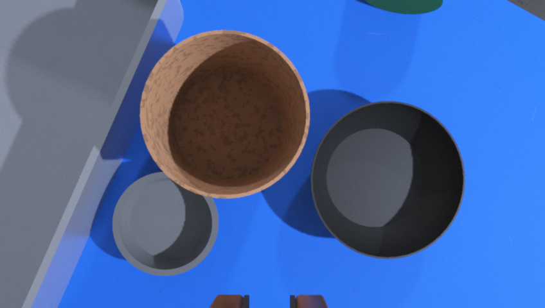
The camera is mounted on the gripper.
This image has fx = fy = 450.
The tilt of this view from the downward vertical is 5 deg.
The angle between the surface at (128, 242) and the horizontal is 84 deg.
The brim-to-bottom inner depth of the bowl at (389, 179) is 3 centimeters.
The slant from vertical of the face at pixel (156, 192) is 90 deg.
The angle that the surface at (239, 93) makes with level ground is 0 deg.
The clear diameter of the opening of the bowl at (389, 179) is 10 centimeters.
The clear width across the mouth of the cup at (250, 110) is 8 centimeters.
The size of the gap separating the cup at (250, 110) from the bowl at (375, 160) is 2 centimeters.
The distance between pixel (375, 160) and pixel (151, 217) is 16 centimeters.
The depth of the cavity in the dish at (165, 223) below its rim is 2 centimeters.
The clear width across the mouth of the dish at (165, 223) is 6 centimeters.
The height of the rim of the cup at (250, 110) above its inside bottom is 9 centimeters.
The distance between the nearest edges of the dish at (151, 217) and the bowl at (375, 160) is 6 centimeters.
